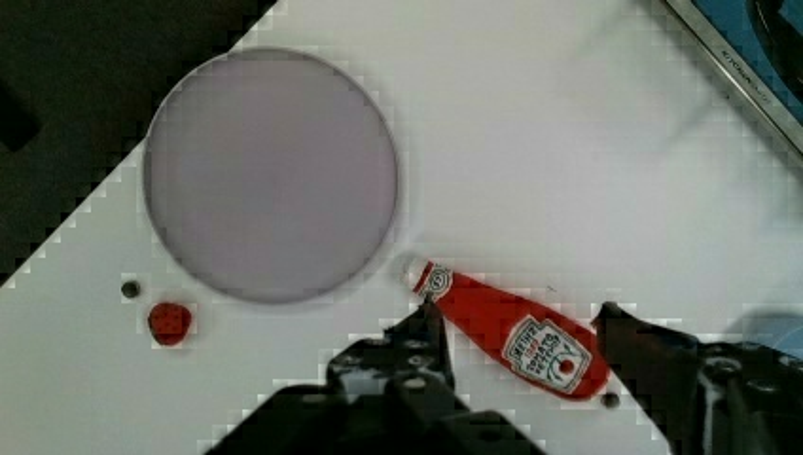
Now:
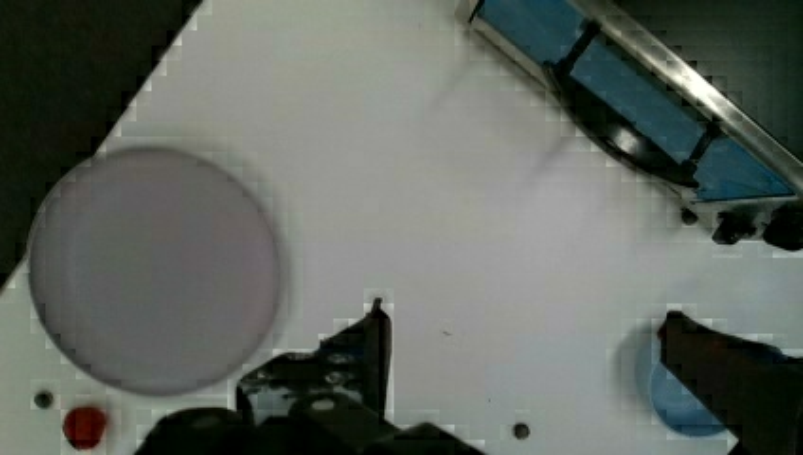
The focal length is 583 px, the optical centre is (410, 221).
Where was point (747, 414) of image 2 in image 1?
on the gripper
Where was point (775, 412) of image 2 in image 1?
on the gripper
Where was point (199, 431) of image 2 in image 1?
on the gripper
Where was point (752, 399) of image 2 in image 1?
on the gripper
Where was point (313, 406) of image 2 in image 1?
on the gripper
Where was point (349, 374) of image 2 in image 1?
on the gripper
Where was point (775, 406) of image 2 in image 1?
on the gripper
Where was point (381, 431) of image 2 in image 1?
on the gripper
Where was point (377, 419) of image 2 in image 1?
on the gripper
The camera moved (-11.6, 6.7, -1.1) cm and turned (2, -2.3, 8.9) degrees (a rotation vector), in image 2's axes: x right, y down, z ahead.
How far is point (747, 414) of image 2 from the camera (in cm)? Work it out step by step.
Match in image 1: it moves with the camera, so can't triangulate
Depth ≈ 13.0 cm
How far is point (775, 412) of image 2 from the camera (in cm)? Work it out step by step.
Match in image 1: it moves with the camera, so can't triangulate
Depth ≈ 12.0 cm
